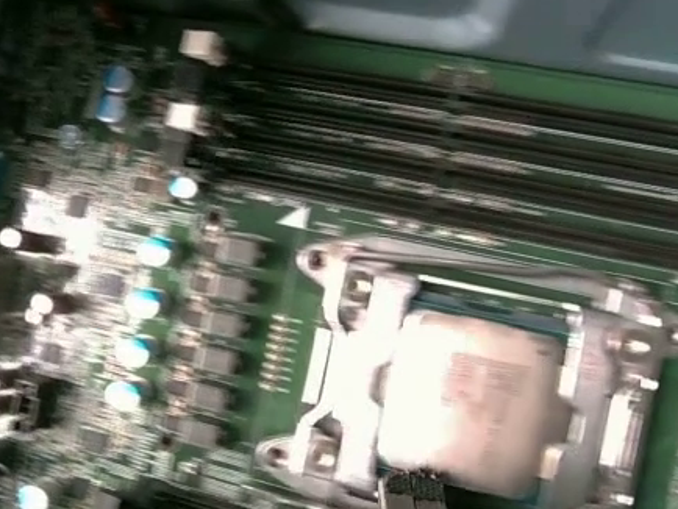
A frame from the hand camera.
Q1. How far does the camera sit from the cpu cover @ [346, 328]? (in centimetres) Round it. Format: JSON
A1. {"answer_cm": 17}

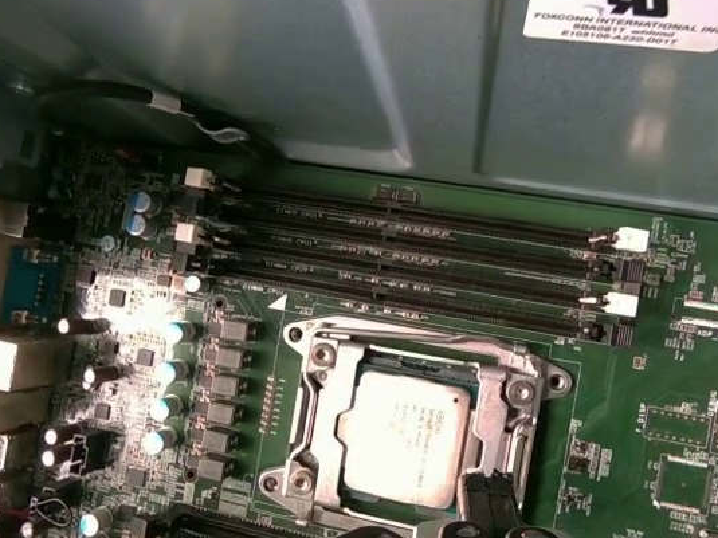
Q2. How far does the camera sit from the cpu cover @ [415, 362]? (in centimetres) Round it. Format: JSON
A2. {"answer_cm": 19}

